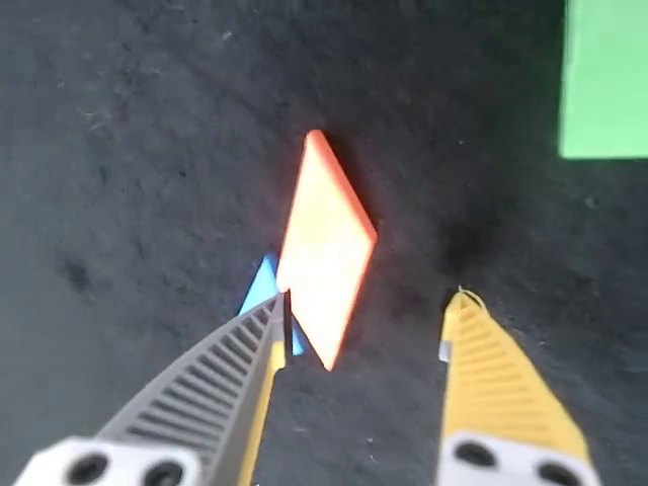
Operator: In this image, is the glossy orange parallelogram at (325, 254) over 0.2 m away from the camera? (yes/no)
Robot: No.
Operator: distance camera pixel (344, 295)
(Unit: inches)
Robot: About 5.5 in.
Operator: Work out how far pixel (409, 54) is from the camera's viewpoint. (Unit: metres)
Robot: About 0.114 m.
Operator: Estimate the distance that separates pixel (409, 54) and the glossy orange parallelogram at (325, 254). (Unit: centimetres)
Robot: About 5.9 cm.
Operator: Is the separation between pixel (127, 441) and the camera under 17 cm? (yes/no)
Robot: Yes.
